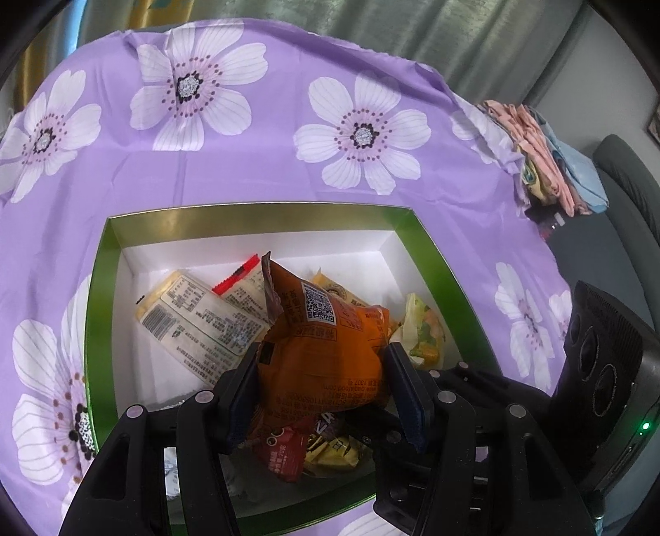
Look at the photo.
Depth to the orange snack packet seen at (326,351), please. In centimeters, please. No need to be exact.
9 centimeters, roughly.
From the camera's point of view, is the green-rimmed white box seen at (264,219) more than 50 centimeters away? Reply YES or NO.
NO.
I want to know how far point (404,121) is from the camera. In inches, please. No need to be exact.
14 inches.
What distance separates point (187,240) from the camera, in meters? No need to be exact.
It's roughly 0.17 meters from the lens.
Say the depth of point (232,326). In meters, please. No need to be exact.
Depth: 0.15 meters.
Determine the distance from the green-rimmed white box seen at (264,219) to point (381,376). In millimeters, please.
Roughly 141 millimeters in a straight line.
